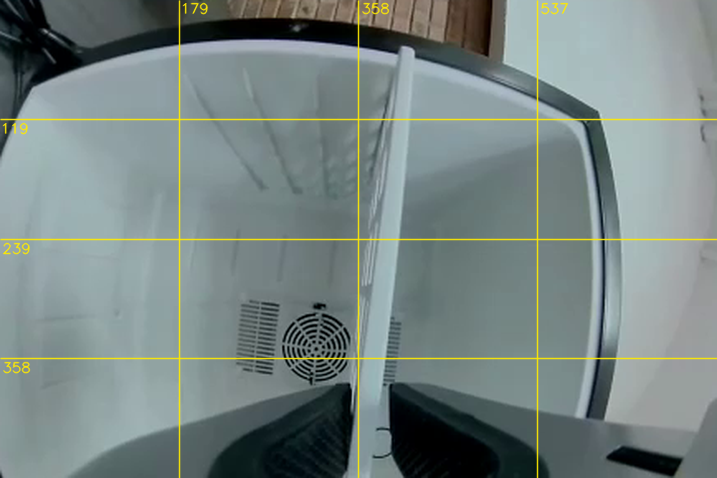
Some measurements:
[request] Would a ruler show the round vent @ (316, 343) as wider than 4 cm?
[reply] yes
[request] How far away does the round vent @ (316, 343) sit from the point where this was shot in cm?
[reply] 27.3 cm
